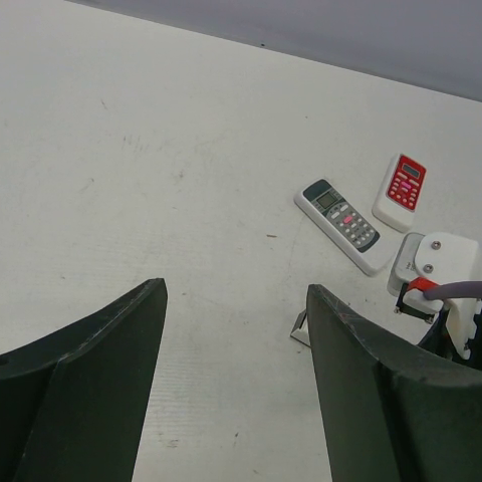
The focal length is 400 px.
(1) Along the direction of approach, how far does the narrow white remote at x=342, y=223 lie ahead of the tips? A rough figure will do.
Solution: Close to 9 inches.
